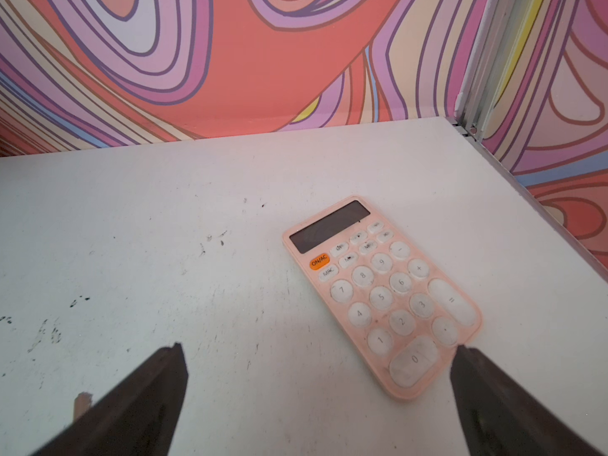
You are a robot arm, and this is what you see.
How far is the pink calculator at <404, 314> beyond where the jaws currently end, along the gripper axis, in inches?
About 3.2 inches.

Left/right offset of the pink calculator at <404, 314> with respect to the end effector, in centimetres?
Right 5.6 centimetres.

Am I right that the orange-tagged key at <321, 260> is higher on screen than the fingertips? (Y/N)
Y.

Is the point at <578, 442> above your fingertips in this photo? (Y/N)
N.

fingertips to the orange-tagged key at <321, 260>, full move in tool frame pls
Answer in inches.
Left 0.1 inches / down 1.9 inches / forward 4.7 inches.

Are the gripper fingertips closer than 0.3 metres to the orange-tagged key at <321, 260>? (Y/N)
Y.

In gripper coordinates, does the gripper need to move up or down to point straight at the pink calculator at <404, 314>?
Down.

